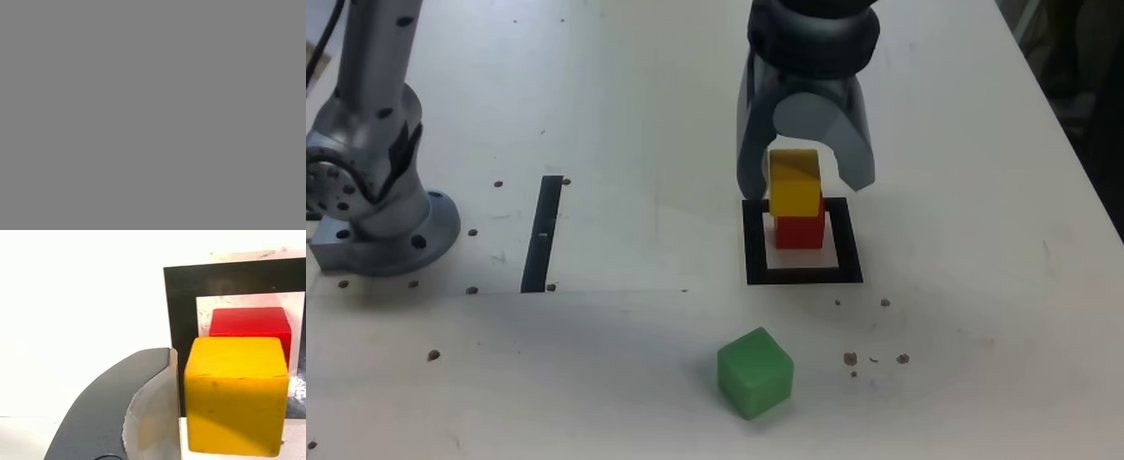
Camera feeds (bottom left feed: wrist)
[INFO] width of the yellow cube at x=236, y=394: 4.0 cm
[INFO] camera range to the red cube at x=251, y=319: 17.3 cm
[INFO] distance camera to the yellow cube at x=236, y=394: 12.7 cm
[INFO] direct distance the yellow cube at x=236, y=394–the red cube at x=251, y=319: 6.2 cm
